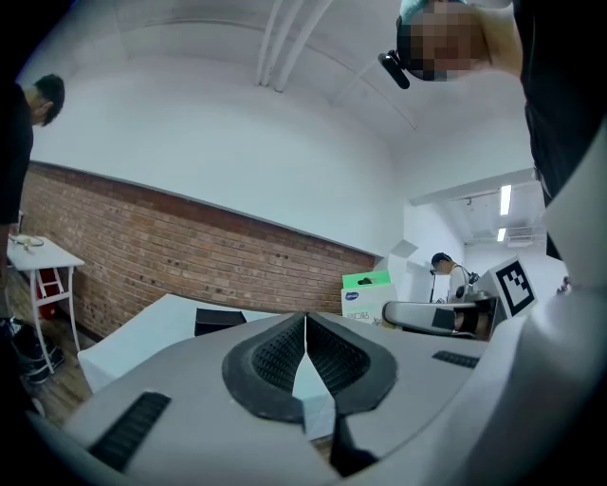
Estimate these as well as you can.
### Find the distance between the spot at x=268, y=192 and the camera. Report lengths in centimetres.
97.4 centimetres

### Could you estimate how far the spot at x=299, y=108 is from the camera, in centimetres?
113.4 centimetres

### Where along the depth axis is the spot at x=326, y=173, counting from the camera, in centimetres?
120.3 centimetres

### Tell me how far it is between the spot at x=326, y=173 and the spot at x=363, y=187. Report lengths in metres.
0.473 metres

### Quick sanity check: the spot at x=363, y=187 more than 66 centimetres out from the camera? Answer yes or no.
yes

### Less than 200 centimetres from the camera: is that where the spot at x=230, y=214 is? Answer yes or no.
yes

